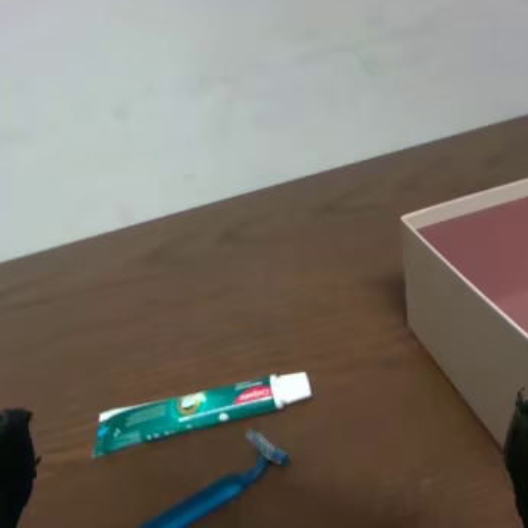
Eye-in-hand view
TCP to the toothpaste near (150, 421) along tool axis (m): 0.17
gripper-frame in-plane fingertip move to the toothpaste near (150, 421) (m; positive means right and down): (-0.07, 0.17)
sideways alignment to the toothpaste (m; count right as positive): -0.07
